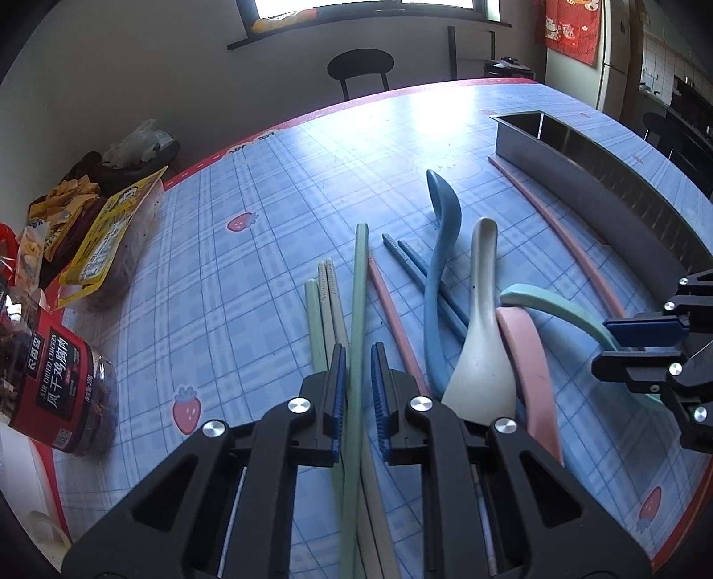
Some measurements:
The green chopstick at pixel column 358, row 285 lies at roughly 155 millimeters from the camera.
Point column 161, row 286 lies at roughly 192 millimeters from the camera.
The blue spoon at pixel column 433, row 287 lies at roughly 133 millimeters from the camera.
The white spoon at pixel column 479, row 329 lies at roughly 118 millimeters from the camera.
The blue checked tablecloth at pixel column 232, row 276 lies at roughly 183 millimeters from the camera.
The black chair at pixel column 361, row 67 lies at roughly 760 millimeters from the camera.
